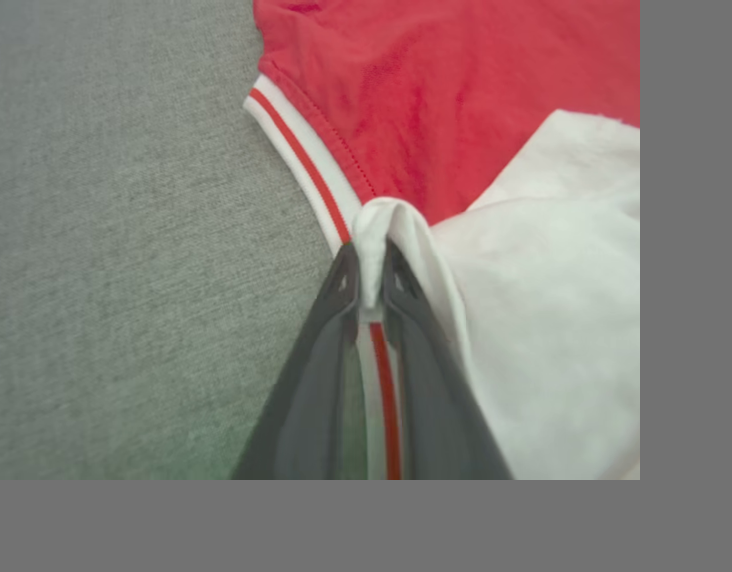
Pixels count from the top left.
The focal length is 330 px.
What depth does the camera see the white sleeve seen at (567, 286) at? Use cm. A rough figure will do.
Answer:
8 cm.
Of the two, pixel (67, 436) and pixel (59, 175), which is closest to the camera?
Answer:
Pixel (67, 436).
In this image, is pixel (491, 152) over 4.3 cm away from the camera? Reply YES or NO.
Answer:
YES.
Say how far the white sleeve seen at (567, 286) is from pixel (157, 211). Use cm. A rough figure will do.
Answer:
13 cm.
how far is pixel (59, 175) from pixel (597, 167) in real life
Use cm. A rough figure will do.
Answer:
19 cm.
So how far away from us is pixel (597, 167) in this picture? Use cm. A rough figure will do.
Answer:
9 cm.
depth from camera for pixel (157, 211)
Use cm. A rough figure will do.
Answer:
12 cm.
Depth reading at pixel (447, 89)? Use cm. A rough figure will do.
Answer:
11 cm.
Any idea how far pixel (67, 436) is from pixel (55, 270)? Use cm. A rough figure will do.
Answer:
5 cm.
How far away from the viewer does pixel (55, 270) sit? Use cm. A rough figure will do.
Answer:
11 cm.
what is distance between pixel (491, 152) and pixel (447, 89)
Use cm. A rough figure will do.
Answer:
3 cm.
